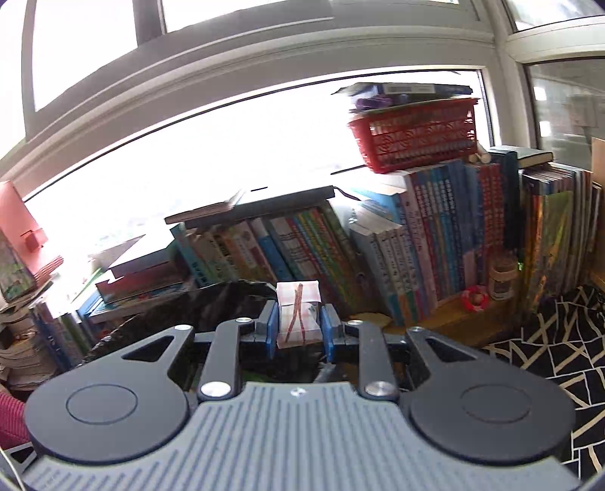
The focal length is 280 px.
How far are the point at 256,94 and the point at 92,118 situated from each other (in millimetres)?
324

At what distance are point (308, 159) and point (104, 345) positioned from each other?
45.8 centimetres

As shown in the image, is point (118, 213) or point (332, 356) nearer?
point (332, 356)

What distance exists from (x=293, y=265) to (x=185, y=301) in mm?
164

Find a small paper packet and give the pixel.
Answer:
(298, 315)

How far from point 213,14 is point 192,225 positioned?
0.379 metres

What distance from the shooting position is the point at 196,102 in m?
0.421

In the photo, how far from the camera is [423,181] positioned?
35.1 centimetres

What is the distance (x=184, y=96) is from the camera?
0.413 metres

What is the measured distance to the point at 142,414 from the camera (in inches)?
1.75

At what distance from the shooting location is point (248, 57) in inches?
15.59

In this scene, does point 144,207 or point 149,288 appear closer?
point 149,288

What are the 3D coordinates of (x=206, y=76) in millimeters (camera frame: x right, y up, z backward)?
(-159, 284, -403)

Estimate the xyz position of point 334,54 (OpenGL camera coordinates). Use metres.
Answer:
(0.059, 0.325, -0.407)

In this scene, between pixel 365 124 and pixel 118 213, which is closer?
pixel 365 124

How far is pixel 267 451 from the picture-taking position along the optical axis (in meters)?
0.041

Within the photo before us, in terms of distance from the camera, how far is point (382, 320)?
0.419 m

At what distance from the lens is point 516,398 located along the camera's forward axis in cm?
4.4
